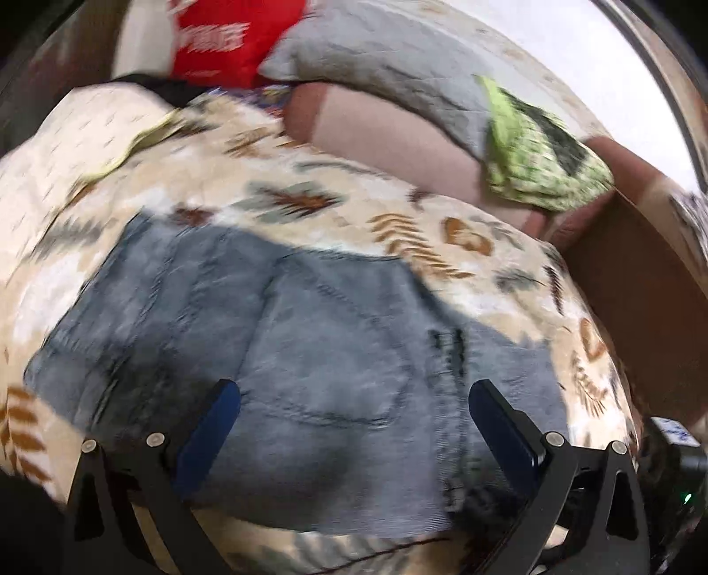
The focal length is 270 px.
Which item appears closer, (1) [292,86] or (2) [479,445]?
(2) [479,445]

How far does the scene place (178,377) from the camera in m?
0.123

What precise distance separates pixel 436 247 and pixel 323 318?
0.260m

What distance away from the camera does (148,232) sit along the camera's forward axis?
0.171m

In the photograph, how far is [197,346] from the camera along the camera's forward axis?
0.451 ft

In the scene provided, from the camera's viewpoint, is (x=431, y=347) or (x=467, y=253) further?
(x=467, y=253)

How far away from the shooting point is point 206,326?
0.483 ft

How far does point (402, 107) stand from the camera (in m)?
0.509

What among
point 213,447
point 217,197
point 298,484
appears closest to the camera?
point 213,447

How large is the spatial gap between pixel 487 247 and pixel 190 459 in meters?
0.540

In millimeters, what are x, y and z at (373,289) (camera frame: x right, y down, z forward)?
(19, -13, 249)

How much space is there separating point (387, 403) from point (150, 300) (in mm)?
179

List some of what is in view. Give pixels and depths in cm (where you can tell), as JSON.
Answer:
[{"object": "cream pillow", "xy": [67, 146]}, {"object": "grey pillow", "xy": [390, 57]}, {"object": "folded green cloth", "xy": [540, 150], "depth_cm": 46.9}, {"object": "grey-blue denim pants", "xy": [309, 354], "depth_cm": 16.8}, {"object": "red bag", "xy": [230, 40]}, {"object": "leaf-patterned blanket", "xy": [309, 212], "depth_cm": 32.3}]

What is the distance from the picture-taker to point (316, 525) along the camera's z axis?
0.326ft

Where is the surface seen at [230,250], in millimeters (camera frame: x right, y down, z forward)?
(-89, -39, 182)

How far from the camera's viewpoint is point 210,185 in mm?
292

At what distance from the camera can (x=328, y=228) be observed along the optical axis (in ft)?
1.020

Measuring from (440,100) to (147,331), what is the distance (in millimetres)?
674
